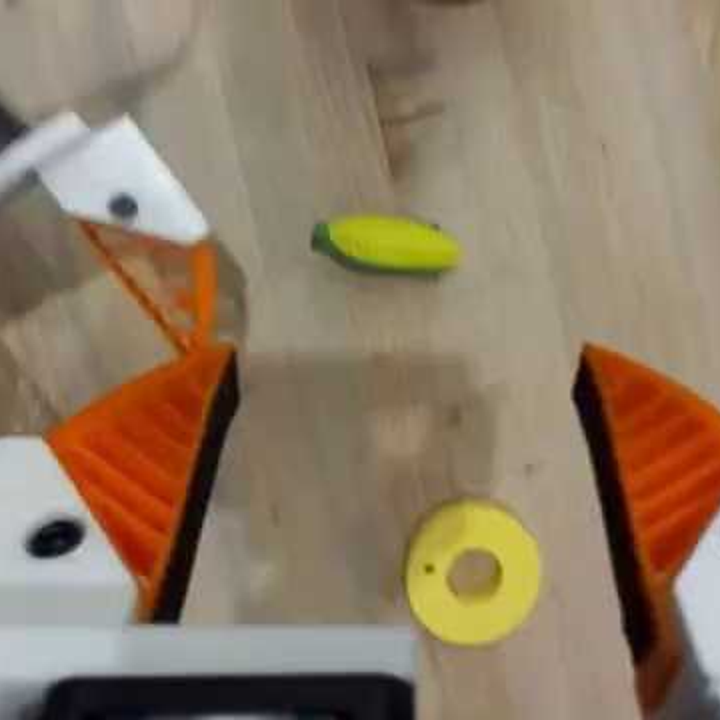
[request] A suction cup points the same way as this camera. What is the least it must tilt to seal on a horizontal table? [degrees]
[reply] 8 degrees
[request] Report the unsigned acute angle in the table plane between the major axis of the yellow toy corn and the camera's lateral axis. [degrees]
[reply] 3 degrees
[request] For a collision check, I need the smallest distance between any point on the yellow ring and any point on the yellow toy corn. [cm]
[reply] 14.6 centimeters
